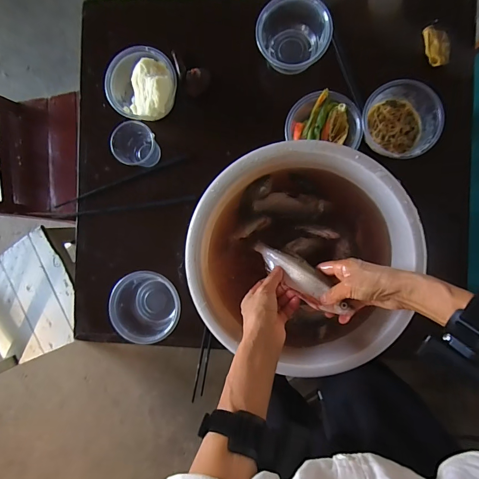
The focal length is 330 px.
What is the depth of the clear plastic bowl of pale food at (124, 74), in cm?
55.4
